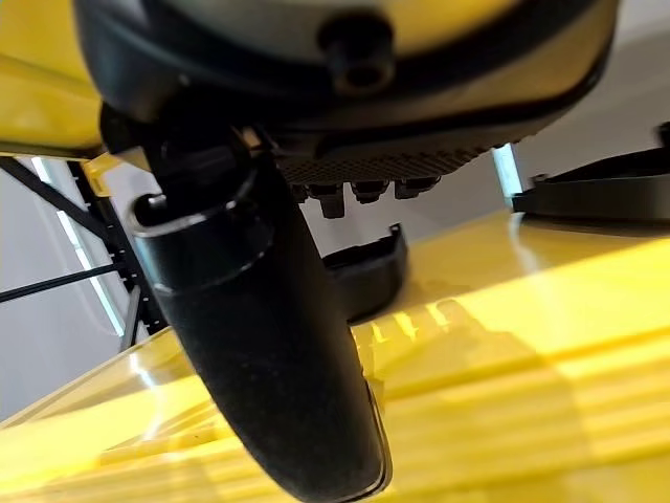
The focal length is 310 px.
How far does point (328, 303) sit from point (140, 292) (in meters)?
0.779

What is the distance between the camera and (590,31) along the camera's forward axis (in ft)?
0.160

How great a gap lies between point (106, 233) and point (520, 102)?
0.891 metres

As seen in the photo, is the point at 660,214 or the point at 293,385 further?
the point at 660,214

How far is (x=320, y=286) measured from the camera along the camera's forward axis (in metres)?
0.066

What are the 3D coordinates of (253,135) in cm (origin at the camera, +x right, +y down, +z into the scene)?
(-1.5, -2.3, 5.7)

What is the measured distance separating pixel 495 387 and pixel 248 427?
11.1cm

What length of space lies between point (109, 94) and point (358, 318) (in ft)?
0.646

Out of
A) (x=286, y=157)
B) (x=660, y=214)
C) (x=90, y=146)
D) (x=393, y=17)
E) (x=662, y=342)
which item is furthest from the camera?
(x=90, y=146)

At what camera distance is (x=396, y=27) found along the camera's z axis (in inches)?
1.83

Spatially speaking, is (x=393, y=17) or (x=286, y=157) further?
(x=286, y=157)

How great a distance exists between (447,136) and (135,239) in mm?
61

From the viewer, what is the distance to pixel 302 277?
2.40 inches

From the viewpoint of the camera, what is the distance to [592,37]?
1.94 inches

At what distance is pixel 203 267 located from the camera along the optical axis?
54 mm

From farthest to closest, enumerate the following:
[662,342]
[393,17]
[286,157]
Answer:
[662,342] > [286,157] > [393,17]

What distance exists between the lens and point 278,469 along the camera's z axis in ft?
0.243

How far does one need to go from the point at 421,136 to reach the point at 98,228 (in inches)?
34.71

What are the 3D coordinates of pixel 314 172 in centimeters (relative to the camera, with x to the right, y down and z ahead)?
(-0.5, -2.3, 7.9)

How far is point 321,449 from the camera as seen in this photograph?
0.072 metres

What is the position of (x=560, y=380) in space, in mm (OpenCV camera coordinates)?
(91, 47, 126)

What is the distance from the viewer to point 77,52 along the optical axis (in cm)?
37.2
